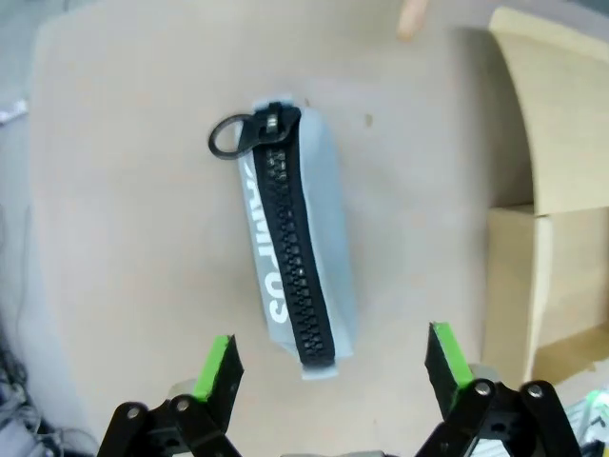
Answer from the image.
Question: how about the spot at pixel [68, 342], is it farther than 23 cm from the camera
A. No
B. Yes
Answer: B. Yes

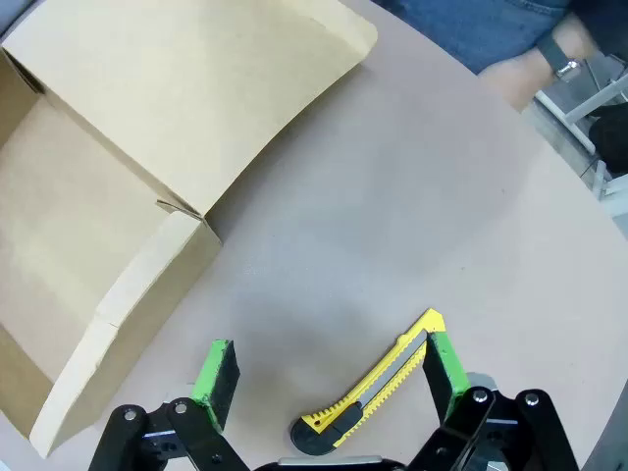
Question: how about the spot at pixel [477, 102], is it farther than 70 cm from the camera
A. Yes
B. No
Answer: B. No

